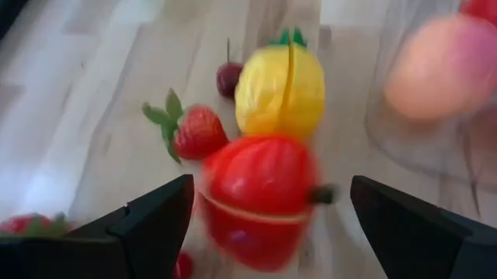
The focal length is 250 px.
Query: Suppose the yellow fruit at <280, 88> is dragged straight away from the strawberry at <194, 136>. Which way does it move in the camera's view, left or right?
Result: right
Query: In a horizontally flipped copy of this photo, is the yellow fruit at <280, 88> to the left or right of the strawberry at <194, 136>?
Result: left
